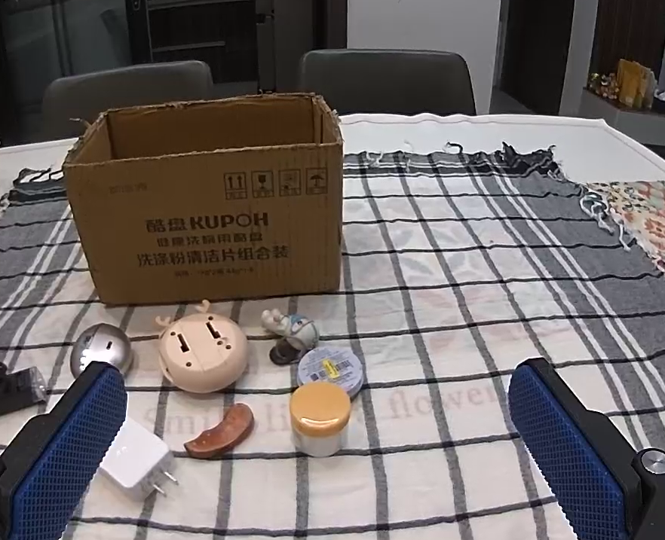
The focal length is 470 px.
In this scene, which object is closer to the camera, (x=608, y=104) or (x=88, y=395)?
(x=88, y=395)

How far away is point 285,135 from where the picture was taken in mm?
480

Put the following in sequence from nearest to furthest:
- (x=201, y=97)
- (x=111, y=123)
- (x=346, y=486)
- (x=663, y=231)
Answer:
(x=346, y=486), (x=111, y=123), (x=663, y=231), (x=201, y=97)

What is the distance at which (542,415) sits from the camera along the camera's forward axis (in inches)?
3.63

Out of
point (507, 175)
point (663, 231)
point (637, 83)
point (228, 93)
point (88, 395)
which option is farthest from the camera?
point (228, 93)

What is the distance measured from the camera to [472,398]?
0.344 m

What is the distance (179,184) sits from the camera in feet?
1.133

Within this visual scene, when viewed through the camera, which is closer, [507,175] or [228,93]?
[507,175]

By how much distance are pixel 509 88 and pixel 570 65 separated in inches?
36.86

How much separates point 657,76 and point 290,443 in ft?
11.159

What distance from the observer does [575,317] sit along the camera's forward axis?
0.410 meters

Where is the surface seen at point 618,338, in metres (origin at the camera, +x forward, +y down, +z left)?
(0.386, 0.071, -0.276)

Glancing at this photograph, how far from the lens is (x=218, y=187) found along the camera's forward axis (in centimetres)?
35.2

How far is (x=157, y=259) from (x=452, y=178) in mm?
425

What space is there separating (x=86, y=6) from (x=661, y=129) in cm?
309.1

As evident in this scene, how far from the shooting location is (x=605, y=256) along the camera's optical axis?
0.487 m

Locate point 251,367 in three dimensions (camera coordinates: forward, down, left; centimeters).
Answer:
(36.8, 7.9, 6.5)

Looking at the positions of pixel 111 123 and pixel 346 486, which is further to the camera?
pixel 111 123

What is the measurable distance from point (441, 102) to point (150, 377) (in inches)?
31.08

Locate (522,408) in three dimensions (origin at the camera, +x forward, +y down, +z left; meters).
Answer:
(0.103, 0.034, -0.046)

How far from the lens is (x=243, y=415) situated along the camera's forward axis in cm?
31.9

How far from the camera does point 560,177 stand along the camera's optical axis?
644mm

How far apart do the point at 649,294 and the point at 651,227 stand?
171 mm
